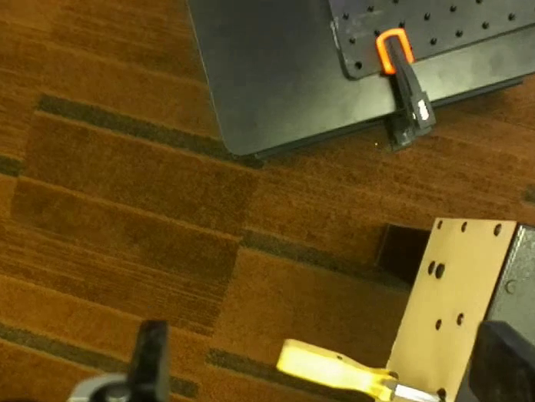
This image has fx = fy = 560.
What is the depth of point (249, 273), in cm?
154.0
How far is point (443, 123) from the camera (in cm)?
142.7
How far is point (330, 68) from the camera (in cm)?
62.4
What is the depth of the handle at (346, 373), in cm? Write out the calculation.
Actual span ~ 12.6 cm
Opposite edges: (280, 353), (394, 388)
Span in the image = sqrt((394 - 280)**2 + (388 - 353)**2) = 119 px
Depth = focal length * actual span / span in the image = 560 * 12.6 / 119 = 59.3 cm
